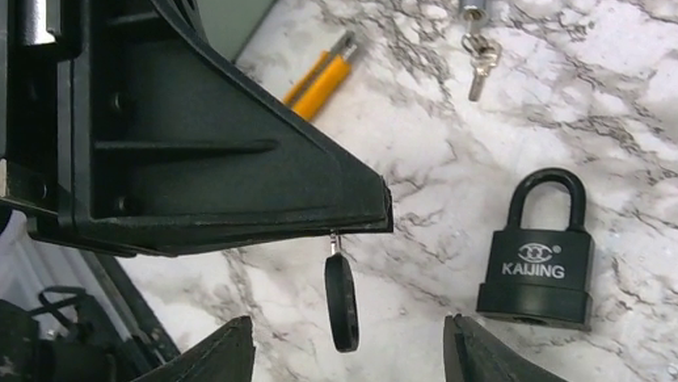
1. Would the test x < width / 2 evaluate to true for the curved shackle?
no
2. Suppose the image is rotated 180 degrees. Which of the key seen at x=485, y=61 or the padlock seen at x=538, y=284 would end up nearer the top edge?
the padlock
